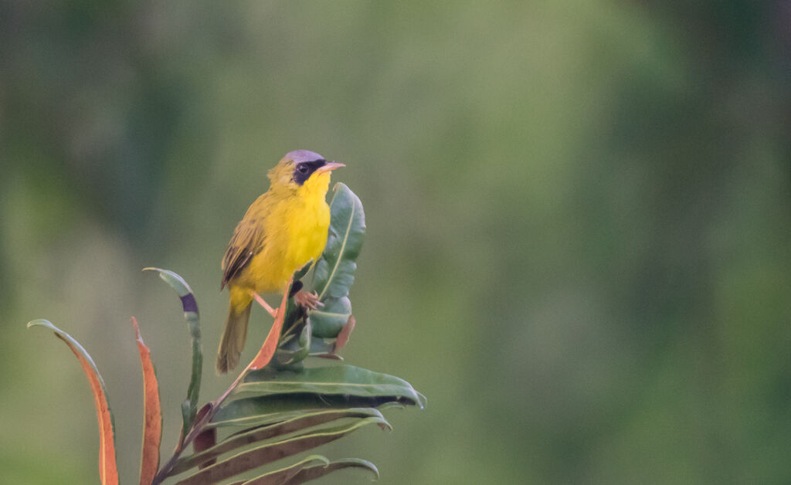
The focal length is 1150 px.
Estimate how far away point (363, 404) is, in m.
0.571
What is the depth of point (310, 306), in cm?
56.9
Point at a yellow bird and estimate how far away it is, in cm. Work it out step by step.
Pixel: (275, 243)
Edge pixels: (217, 369), (317, 154)
Apparent span = √((317 − 217)² + (369 − 154)²) = 237 px
Real span ≈ 12.3 cm
Depth = focal length × real span ÷ apparent span = 1150 × 12.3 ÷ 237 = 59.7 cm
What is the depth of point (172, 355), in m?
0.791
